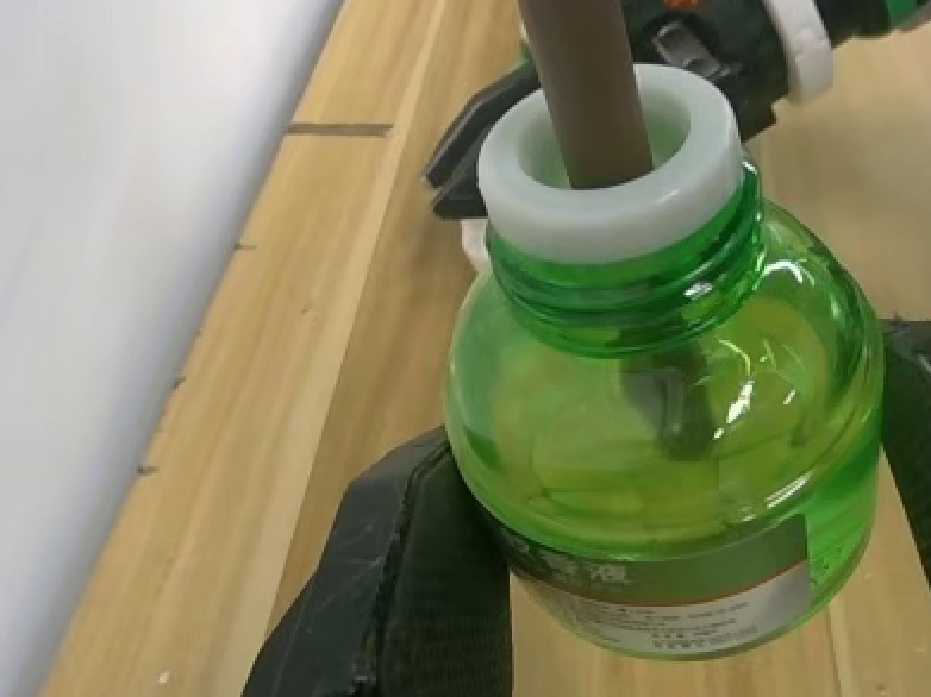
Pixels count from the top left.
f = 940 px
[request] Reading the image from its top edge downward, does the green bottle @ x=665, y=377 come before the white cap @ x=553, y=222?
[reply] No
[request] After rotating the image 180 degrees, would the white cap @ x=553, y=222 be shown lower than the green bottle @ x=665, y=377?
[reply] Yes
